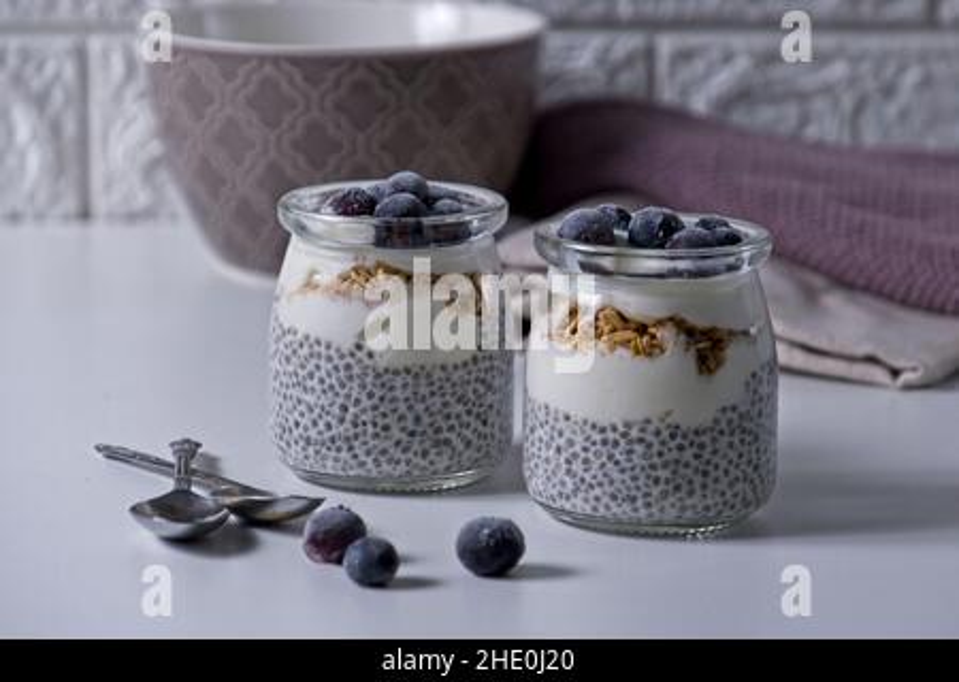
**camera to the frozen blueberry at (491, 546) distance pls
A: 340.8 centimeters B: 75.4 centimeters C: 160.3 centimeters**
B

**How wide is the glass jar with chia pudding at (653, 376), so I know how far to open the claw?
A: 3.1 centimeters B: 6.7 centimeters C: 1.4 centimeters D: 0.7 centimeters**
B

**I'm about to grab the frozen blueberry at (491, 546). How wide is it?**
1.8 centimeters.

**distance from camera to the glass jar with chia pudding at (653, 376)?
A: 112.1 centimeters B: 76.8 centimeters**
B

